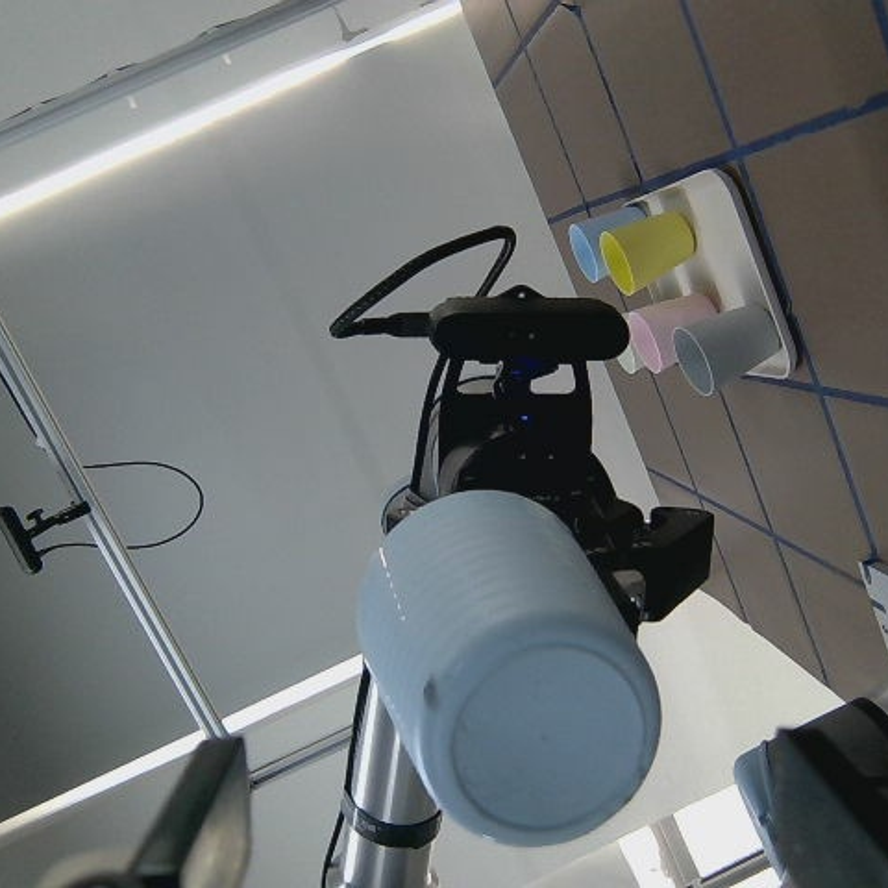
Estimate the camera's range to the IKEA cup at pixel [583, 232]. Use a full sentence. -> The IKEA cup at pixel [583, 232] has a depth from the camera of 1034 mm.
For this image, determine the depth of the yellow cup at pixel [653, 245]. Use a full sentence. -> The yellow cup at pixel [653, 245] appears at a camera distance of 940 mm.
Check whether the width of the yellow cup at pixel [653, 245] is under 100 mm. Write 1 for yes and 0 for no. -> 1
